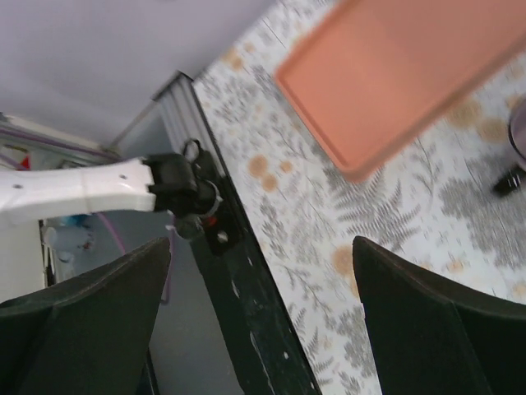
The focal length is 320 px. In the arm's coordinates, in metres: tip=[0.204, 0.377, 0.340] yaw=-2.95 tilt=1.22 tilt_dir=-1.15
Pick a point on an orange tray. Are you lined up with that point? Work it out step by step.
Orange tray: at (411, 74)
Going straight down, the gripper lands at: (396, 274)
Offset right in the picture: about 0.053 m
Offset up in the picture: about 0.257 m
Picture right, in the arm's axes = (cos(yaw), sin(yaw)) = (cos(-2.95), sin(-2.95)) = (-0.982, -0.190)
Picture up, in the arm's axes = (-sin(yaw), cos(yaw)) = (0.190, -0.982)
Move = offset right * picture right + offset up * picture up = 0.053 * (-0.982, -0.190) + 0.257 * (0.190, -0.982) = (-0.003, -0.262) m
Target = tip + move = (0.204, 0.377) + (-0.003, -0.262) = (0.201, 0.115) m
Distance to move = sqrt((-0.003)^2 + (-0.262)^2) = 0.262 m
Lined up (within 0.02 m)? 0.262 >= 0.02, so no
